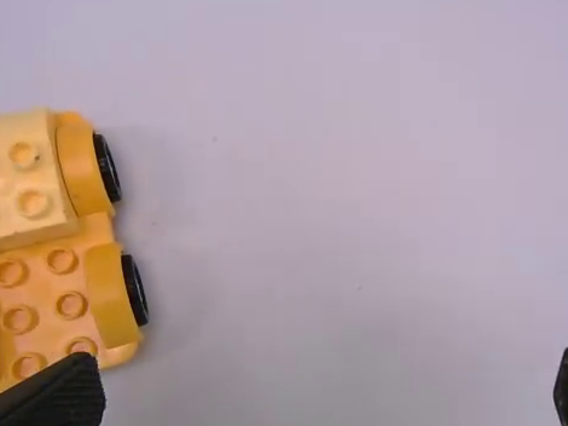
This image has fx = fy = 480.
Where along the depth axis is point (58, 46), counting from the camera? Answer in cm. 21.0 centimetres.
How far into the scene is point (363, 140), counting from the camera? Answer in cm. 22.3 centimetres.
Does the camera see point (16, 200) at a greater distance than point (459, 194)? True or false? False.
what's the gap in depth from point (36, 379) to point (387, 292)
Answer in cm. 12.5 centimetres.
